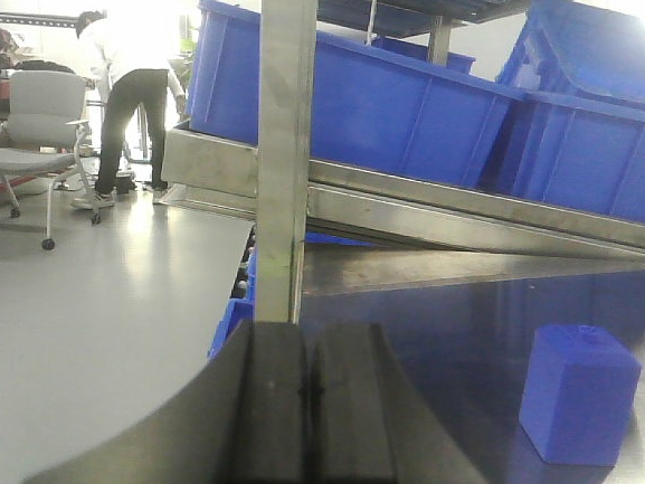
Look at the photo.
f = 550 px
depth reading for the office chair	2.72 m
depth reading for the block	0.31 m
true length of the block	0.08 m
